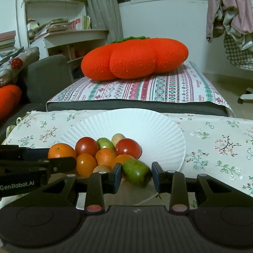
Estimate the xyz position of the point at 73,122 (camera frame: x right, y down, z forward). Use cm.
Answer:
(-13.3, -1.0, 34.8)

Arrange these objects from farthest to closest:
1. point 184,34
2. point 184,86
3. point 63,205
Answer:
point 184,34 > point 184,86 > point 63,205

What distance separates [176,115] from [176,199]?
27.8cm

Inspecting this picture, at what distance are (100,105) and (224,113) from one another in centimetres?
32.0

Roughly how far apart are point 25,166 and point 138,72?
32.8cm

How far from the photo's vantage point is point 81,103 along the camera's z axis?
0.397 metres

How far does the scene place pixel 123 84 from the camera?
38.7 cm

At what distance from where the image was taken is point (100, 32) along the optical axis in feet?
4.641

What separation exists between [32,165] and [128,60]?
311 millimetres

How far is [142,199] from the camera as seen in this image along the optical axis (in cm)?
12.7

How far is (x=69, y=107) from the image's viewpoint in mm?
411

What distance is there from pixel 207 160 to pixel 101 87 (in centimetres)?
33.3

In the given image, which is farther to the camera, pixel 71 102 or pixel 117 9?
pixel 117 9

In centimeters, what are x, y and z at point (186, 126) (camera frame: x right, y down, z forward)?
(12.4, 0.0, 28.3)

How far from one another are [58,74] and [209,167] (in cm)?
61.6

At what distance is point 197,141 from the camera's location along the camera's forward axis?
243 mm

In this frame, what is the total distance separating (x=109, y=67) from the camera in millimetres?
365

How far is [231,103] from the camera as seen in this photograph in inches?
38.79

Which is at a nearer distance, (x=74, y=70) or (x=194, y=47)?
(x=194, y=47)

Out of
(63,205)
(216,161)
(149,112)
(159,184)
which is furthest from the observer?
(149,112)

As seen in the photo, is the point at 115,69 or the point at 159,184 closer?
the point at 159,184

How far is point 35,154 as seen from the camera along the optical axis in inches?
6.70

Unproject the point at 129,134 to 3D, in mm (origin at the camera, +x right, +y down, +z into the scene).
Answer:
(5, 15, 264)
